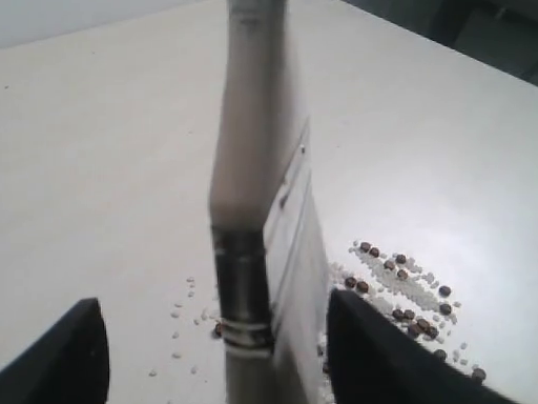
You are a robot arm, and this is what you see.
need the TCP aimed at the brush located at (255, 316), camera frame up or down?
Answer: up
